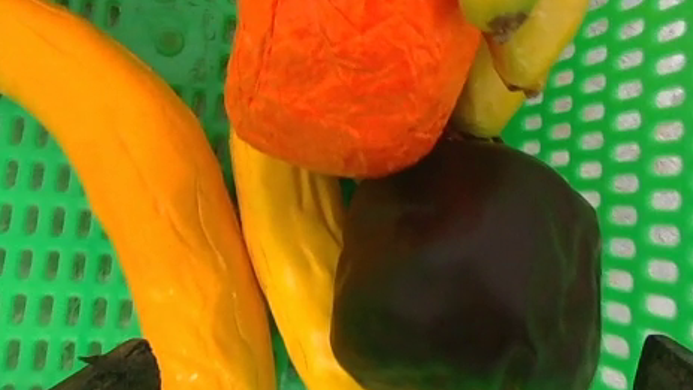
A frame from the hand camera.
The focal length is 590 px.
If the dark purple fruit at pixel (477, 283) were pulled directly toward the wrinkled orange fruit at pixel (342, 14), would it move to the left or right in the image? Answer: Left.
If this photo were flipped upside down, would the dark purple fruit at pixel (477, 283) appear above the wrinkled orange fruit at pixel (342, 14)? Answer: Yes.
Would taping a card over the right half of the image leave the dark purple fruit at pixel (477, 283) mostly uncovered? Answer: No.
